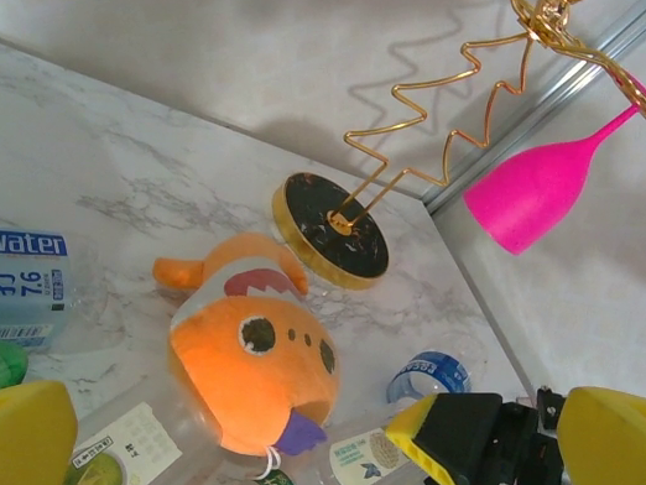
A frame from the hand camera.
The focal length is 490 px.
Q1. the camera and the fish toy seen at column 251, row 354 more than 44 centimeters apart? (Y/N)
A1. N

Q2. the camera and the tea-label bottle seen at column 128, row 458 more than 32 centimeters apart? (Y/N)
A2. N

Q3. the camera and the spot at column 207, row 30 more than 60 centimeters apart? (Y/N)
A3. N

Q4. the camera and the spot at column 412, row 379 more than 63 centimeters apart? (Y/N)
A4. N

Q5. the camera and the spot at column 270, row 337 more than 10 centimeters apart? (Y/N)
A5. Y

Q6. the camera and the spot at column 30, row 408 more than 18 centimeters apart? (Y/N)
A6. N

